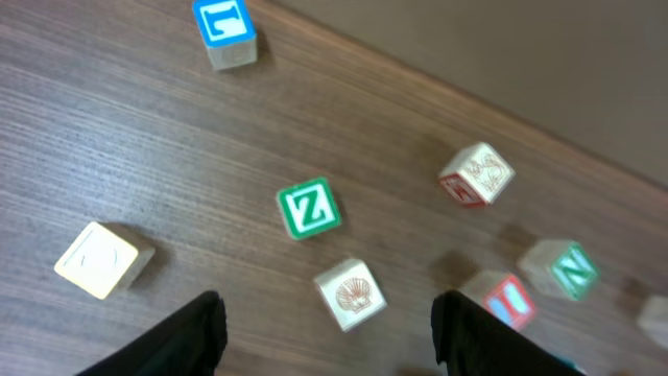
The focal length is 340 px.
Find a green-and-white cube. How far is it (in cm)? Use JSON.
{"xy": [307, 204], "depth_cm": 20.0}
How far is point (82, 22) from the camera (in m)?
0.219
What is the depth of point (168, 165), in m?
0.218
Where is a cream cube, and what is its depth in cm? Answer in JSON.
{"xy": [349, 288], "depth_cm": 19.8}
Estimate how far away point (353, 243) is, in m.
0.233
